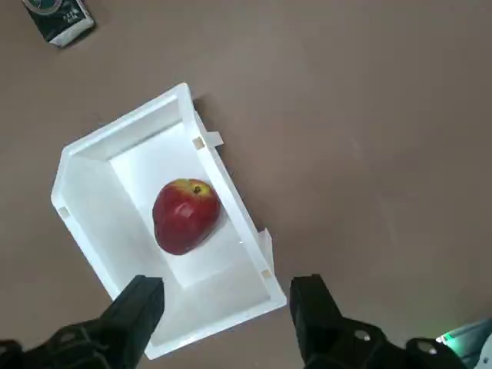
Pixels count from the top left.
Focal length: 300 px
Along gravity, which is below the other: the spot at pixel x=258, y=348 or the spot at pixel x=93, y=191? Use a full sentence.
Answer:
Of the spot at pixel x=258, y=348 and the spot at pixel x=93, y=191, the spot at pixel x=258, y=348 is lower.
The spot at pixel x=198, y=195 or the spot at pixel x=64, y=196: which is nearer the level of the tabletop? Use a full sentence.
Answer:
The one that's lower is the spot at pixel x=198, y=195.
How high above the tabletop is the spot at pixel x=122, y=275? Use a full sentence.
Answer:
The spot at pixel x=122, y=275 is 9.5 centimeters above the tabletop.
